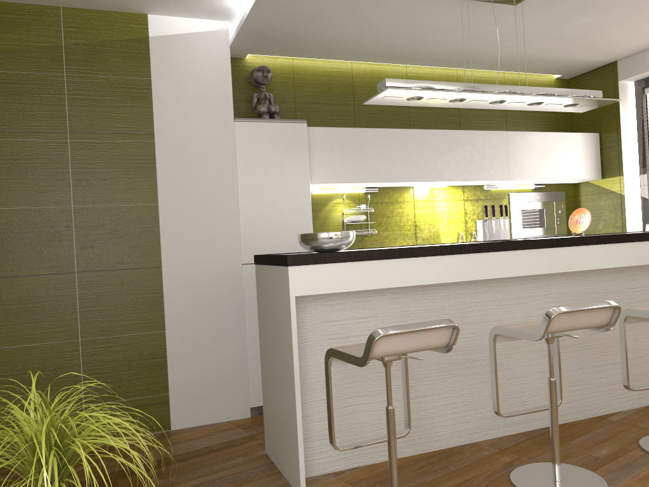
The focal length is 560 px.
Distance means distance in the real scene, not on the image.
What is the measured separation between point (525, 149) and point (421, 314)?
2.54m

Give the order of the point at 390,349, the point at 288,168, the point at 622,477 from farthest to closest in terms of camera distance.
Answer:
the point at 288,168, the point at 622,477, the point at 390,349

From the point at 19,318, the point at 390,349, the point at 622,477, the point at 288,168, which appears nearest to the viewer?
the point at 390,349

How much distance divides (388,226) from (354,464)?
234 centimetres

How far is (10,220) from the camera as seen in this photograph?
340cm

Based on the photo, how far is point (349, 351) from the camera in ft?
7.37

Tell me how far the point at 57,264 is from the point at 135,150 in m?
0.87

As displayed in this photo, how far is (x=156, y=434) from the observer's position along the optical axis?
365cm

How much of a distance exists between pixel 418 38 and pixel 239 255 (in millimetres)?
2092

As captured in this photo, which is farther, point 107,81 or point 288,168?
point 288,168

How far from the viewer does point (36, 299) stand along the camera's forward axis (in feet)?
11.3

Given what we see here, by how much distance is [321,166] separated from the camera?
4269 millimetres

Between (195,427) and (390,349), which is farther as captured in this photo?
(195,427)

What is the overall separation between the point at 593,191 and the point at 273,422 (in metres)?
3.97

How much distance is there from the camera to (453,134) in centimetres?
469

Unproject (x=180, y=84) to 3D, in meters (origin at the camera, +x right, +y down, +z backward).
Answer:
(-0.97, -1.07, -3.78)

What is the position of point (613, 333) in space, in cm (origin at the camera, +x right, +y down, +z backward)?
(184, 57, -358)

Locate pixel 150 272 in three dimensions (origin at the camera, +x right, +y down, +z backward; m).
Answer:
(-1.14, 0.19, -3.68)

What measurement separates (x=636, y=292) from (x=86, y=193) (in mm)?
3592

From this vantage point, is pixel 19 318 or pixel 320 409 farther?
pixel 19 318

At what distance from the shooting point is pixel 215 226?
3843mm

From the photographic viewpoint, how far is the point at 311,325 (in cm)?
287

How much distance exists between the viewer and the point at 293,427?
8.79 feet
